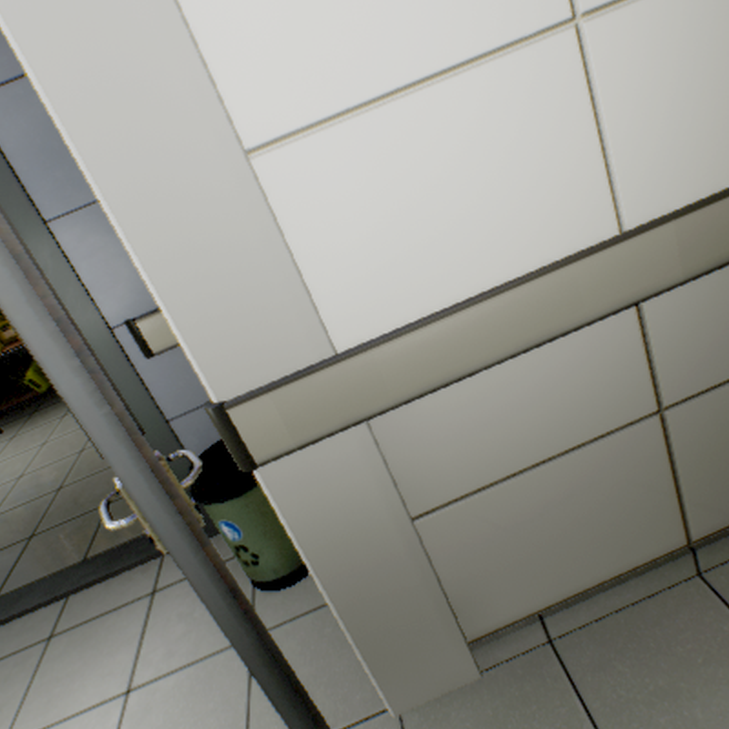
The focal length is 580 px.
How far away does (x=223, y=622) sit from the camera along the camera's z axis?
4.67 ft

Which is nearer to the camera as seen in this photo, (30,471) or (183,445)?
(183,445)

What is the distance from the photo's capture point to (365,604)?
1.62m

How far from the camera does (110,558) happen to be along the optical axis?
3097 millimetres

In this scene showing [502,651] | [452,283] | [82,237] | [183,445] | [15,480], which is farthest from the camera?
[15,480]

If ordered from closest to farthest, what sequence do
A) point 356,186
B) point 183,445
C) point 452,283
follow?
point 356,186, point 452,283, point 183,445

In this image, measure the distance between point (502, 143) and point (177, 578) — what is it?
2.43 metres

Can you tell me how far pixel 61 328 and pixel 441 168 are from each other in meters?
0.82

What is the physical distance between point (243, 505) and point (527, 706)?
1.17m

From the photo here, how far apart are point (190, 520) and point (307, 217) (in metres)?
0.70

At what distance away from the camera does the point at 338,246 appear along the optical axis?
1.26 meters

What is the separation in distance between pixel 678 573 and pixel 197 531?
1.42 meters

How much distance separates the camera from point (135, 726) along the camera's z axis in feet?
7.07

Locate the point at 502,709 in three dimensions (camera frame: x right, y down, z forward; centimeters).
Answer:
(39, 97, 169)

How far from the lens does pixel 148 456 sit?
4.01ft

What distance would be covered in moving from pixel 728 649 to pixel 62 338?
1.81m

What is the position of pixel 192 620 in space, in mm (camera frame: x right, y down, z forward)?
(-705, 1048, 2504)

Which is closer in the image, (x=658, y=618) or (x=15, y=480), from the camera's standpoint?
(x=658, y=618)

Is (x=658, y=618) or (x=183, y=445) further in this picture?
(x=183, y=445)

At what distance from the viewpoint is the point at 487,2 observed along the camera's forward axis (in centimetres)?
111

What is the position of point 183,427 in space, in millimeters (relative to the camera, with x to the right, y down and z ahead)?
(-830, 281, 2745)

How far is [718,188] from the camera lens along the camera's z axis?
1.33 m

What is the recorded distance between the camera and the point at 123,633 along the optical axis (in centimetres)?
261
